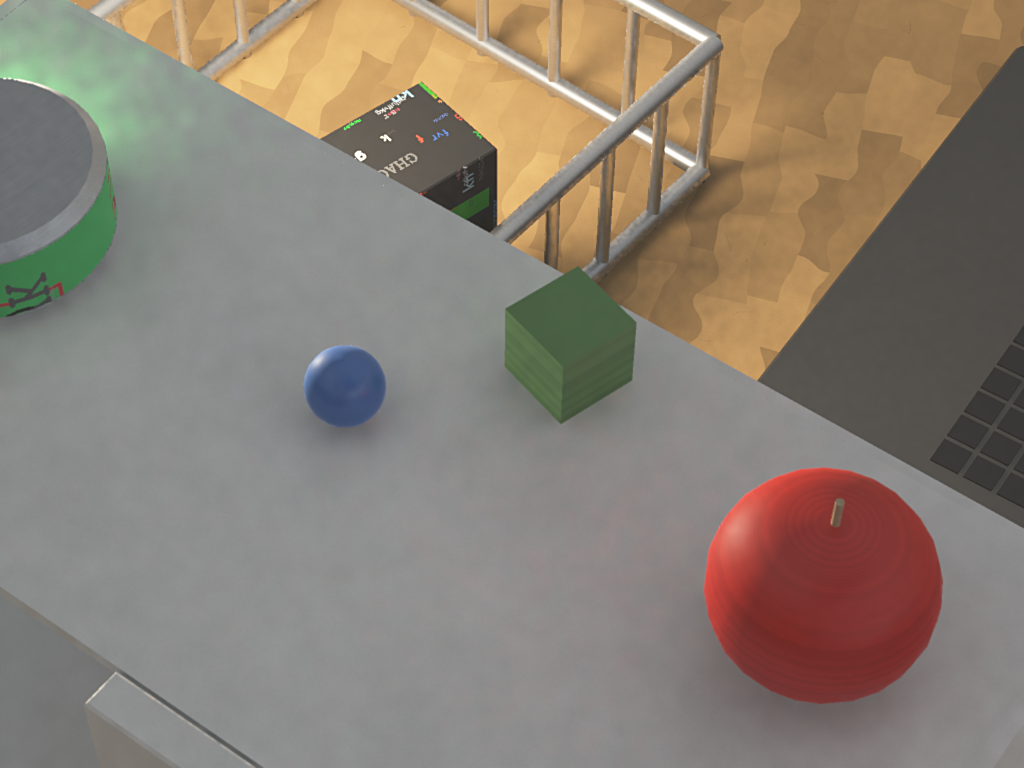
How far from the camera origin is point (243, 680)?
26.39 inches

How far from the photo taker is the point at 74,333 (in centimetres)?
75.0

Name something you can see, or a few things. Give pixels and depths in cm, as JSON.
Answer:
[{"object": "cube", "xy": [569, 344], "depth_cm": 71.1}]

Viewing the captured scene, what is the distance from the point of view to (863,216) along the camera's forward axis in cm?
130.0

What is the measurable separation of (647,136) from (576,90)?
0.054m

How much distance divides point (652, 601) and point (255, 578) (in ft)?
0.392

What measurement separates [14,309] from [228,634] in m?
0.142

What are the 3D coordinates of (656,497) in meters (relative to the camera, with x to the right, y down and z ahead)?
(0.045, 0.035, 0.712)

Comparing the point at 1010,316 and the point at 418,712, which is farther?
the point at 1010,316

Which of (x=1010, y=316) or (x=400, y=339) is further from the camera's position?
(x=1010, y=316)

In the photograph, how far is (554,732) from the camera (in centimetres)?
66.1

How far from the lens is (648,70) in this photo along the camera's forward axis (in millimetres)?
1371

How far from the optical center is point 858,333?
123.2 centimetres

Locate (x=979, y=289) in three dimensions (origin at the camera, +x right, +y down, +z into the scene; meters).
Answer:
(0.254, -0.051, 1.252)

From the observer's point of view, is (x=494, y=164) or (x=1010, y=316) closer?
(x=494, y=164)

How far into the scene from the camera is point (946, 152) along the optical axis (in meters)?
1.315

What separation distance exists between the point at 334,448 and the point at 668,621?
12.0 cm

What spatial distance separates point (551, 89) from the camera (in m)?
1.348
